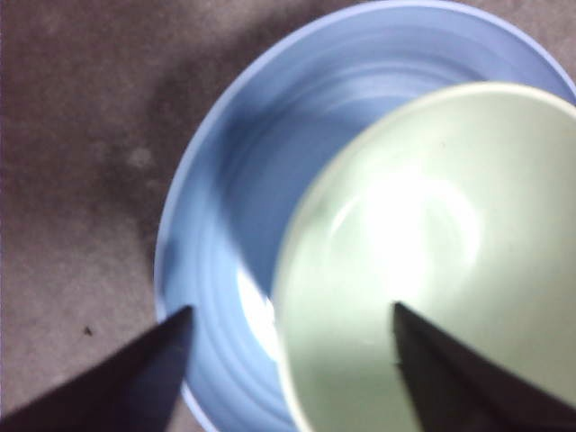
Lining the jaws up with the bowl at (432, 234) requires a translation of 0.060m right and 0.000m up.
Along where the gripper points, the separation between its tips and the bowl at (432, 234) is 0.062m.
